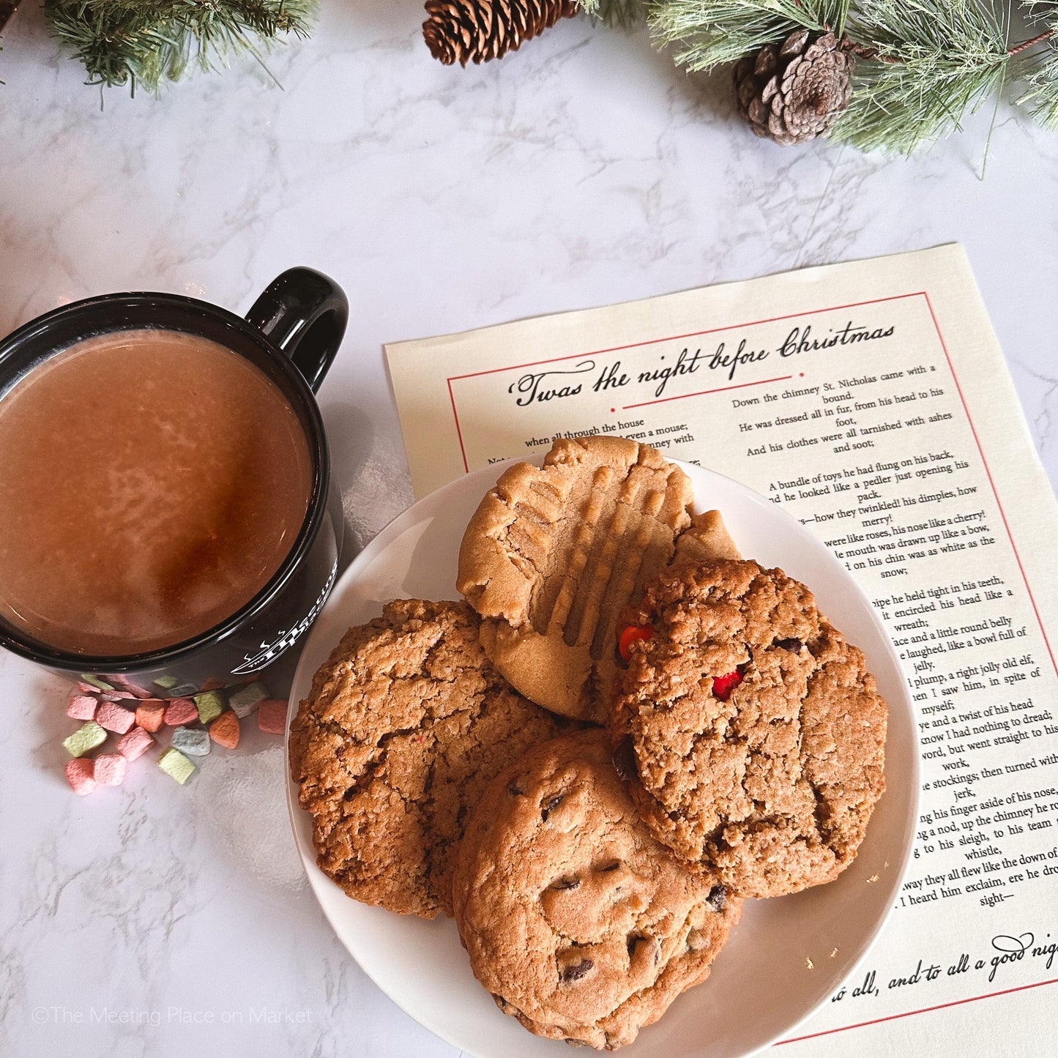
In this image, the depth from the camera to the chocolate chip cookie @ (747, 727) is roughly 42.9 centimetres.
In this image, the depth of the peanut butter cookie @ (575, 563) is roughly 45.6 centimetres.
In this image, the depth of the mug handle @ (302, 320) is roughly 44.0 centimetres.
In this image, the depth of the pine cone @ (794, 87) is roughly 53.5 centimetres.
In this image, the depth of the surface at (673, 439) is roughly 53.6 centimetres.
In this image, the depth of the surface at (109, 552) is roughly 42.6 centimetres.
